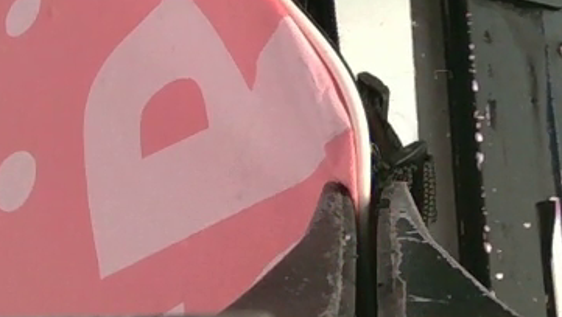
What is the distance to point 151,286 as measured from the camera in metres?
0.183

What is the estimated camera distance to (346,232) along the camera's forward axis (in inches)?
4.40

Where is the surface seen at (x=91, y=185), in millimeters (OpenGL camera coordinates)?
(-54, -8, -205)

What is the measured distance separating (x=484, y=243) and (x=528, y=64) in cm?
12.7

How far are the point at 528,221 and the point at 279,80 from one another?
11.49 inches

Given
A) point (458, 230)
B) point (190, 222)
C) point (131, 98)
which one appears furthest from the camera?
point (458, 230)

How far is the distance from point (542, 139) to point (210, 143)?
303 mm

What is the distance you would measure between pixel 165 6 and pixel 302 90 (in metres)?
0.062

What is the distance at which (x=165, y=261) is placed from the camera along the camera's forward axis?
18.1 centimetres

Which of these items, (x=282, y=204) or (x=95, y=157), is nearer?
(x=282, y=204)

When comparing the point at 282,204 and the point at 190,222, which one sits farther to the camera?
the point at 190,222

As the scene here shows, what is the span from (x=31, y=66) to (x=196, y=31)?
8.5 cm

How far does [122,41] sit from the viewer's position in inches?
7.96

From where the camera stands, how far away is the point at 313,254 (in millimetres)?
102

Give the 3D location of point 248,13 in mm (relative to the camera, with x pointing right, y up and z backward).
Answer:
(-7, 34, -157)

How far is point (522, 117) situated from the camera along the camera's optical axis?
0.412m

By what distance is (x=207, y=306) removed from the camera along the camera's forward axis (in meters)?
0.167

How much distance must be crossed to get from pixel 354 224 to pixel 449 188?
291mm

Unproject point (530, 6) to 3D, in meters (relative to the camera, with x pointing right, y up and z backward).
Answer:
(0.171, 0.104, -0.435)

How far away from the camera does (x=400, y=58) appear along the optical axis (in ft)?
1.300

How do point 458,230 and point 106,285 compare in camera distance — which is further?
point 458,230

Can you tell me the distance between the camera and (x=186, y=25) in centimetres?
18.0

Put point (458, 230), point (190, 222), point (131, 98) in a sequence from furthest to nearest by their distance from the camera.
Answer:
point (458, 230), point (131, 98), point (190, 222)
